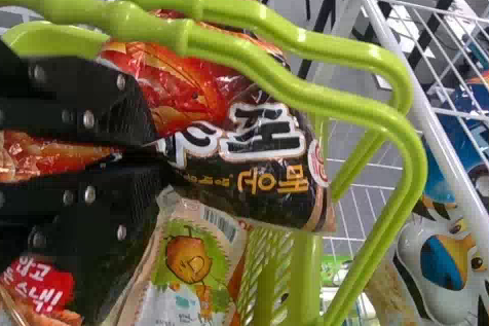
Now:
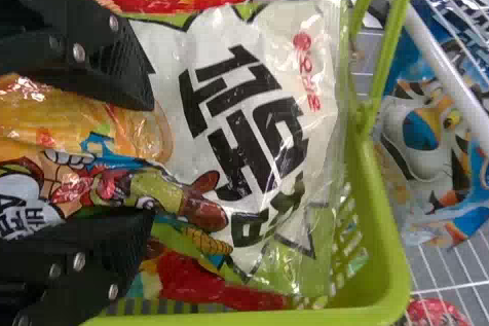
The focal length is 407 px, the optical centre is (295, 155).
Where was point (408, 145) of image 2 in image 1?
[425, 276]
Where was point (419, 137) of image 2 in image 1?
[440, 270]
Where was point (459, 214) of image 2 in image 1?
out of view
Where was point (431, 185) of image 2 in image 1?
out of view
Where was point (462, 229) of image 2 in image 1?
out of view
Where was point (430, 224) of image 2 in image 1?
out of view
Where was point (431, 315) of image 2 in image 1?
out of view
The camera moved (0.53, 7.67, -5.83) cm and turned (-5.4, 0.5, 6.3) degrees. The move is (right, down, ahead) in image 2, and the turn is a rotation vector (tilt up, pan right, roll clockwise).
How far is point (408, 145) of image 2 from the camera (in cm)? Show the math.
Match in image 1: (425, 276)
Lens distortion: small
Corrected for the turn = (425, 276) rotated by (5.4, -0.5, -6.3) degrees = (428, 221)
Disparity in y = 221 - 145 = 76 px
Pixels from centre = 221 - 155 = 66 px
Depth = (focal length * move down - pixels from centre * move ahead) / disparity = (407 * 7.67 - 66 * (-5.83)) / 76 = (3121.69 - (-384.78)) / 76 = 3506.47 / 76 = 46.1 cm
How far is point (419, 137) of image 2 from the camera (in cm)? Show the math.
Match in image 1: (440, 270)
Lens distortion: small
Corrected for the turn = (440, 270) rotated by (5.4, -0.5, -6.3) degrees = (443, 213)
Disparity in y = 213 - 137 = 76 px
Pixels from centre = 213 - 155 = 58 px
Depth = (focal length * move down - pixels from centre * move ahead) / disparity = (407 * 7.67 - 58 * (-5.83)) / 76 = (3121.69 - (-338.14)) / 76 = 3459.83 / 76 = 45.5 cm
